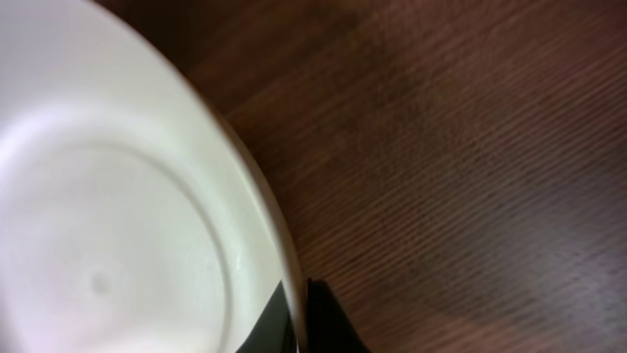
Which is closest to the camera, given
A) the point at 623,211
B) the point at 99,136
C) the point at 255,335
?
the point at 255,335

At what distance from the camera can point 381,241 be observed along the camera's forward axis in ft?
0.398

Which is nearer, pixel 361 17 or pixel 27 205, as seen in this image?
pixel 361 17

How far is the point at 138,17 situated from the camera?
128mm

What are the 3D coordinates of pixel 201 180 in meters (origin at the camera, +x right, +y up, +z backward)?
(-0.042, -0.002, -0.123)

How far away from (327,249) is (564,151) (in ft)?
0.298

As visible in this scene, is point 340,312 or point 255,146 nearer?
point 340,312

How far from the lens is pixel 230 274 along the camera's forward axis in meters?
0.125

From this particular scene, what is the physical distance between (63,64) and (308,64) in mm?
95

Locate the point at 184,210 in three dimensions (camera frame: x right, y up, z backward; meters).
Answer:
(-0.050, -0.014, -0.127)

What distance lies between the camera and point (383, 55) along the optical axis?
0.378ft

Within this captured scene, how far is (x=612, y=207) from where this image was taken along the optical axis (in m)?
0.108

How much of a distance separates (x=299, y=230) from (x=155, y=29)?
0.100m

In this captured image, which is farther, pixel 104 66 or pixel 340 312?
pixel 104 66

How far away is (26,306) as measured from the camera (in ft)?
0.475

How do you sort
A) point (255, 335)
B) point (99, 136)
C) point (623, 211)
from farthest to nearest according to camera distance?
point (99, 136), point (623, 211), point (255, 335)

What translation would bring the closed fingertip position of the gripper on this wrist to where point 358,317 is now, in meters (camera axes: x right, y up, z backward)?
(0.019, -0.021, -0.030)

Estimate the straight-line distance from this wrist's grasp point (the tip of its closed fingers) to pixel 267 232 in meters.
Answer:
0.031

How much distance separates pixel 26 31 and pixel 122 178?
6.3 centimetres

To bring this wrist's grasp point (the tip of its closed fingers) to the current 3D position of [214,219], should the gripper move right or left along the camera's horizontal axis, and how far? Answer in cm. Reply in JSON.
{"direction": "left", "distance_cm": 3.8}

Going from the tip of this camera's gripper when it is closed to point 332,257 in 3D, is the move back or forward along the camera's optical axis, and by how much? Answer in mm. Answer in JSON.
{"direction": "forward", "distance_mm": 30}

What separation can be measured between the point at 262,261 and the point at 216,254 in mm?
20

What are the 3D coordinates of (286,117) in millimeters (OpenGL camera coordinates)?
(-9, 22, -123)

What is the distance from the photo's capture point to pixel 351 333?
0.061 meters

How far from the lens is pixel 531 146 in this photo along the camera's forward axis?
0.110 metres

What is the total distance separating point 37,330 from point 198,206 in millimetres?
103

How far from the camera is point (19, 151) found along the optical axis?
0.135 meters
